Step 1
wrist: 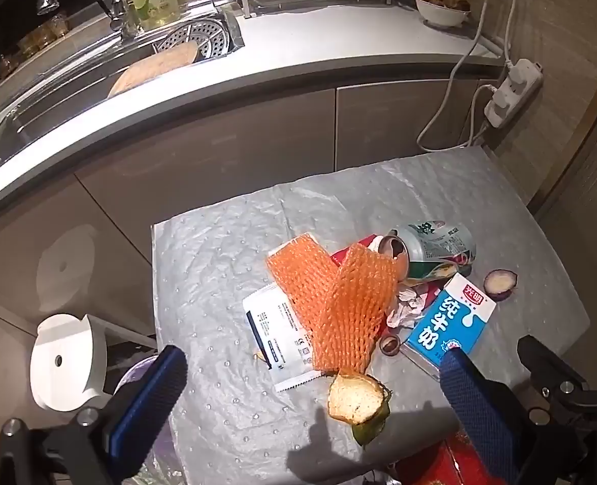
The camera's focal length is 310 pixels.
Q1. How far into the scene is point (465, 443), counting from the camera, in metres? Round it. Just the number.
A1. 0.62

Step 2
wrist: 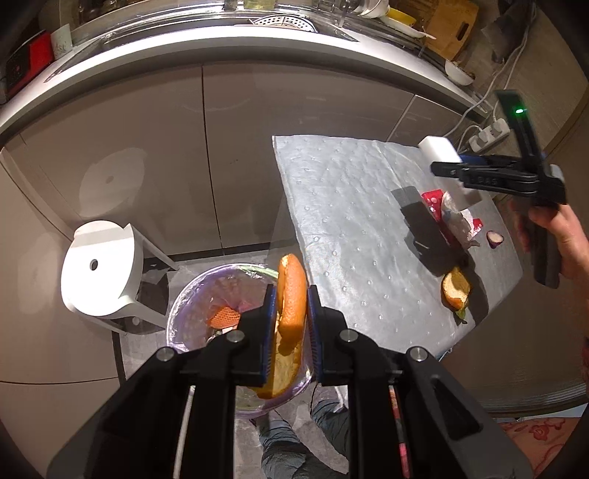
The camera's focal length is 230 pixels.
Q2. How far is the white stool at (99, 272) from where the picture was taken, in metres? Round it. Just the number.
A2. 0.44

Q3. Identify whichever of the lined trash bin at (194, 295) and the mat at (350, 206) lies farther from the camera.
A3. lined trash bin

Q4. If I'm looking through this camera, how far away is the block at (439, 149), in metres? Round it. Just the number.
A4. 0.23

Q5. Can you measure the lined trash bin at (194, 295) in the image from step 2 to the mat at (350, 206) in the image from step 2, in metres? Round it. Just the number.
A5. 0.30

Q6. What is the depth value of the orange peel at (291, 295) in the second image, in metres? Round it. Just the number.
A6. 0.11

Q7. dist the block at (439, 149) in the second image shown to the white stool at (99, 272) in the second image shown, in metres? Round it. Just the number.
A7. 0.76

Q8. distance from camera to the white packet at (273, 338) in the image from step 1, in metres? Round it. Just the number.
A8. 0.32

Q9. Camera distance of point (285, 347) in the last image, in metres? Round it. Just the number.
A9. 0.10

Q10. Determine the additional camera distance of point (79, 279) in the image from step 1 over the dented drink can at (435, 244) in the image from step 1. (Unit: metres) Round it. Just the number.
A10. 0.32

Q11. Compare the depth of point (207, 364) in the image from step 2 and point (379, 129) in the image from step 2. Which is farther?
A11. point (379, 129) in the image from step 2

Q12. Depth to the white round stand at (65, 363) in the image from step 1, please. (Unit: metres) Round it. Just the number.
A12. 0.62

